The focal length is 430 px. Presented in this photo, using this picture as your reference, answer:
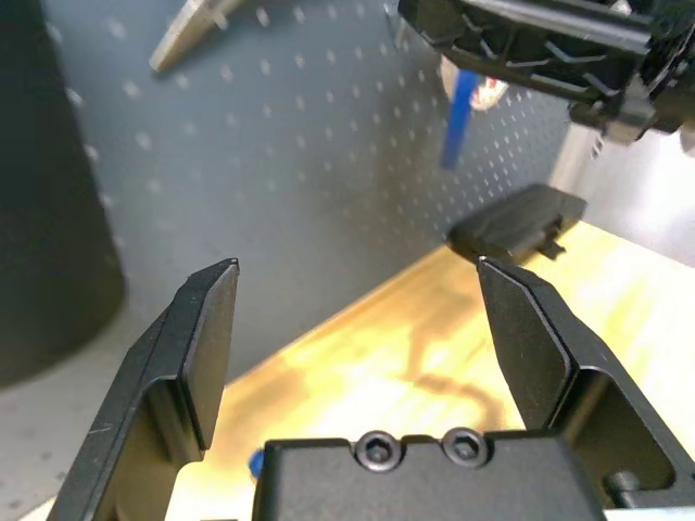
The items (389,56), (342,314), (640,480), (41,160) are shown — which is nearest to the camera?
(640,480)

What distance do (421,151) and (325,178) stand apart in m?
0.121

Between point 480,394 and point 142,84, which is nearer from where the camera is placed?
point 142,84

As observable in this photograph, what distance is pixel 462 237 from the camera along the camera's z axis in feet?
1.665

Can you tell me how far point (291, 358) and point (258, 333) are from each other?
0.048 meters

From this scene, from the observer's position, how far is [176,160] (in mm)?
226

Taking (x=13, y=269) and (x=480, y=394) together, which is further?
(x=480, y=394)

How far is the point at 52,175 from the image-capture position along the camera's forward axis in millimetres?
184

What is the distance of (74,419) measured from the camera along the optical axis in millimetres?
249

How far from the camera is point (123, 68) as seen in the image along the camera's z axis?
189mm

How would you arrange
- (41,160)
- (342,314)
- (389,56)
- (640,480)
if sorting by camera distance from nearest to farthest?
(640,480) < (41,160) < (389,56) < (342,314)

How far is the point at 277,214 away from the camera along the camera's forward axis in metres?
0.295

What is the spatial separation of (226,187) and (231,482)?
19.6 centimetres

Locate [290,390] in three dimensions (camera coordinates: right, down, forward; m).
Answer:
(-0.047, 0.103, 0.348)

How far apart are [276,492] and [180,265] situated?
8.68 inches

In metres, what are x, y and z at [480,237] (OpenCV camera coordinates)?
(0.153, -0.031, 0.496)

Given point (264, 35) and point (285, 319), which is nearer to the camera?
point (264, 35)

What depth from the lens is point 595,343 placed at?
3.35 inches

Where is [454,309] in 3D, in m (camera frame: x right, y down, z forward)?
(0.109, 0.047, 0.441)

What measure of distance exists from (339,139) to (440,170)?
0.158 meters

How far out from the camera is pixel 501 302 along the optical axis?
0.117 m

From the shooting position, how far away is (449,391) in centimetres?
36.0

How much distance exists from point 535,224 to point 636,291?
13.5cm
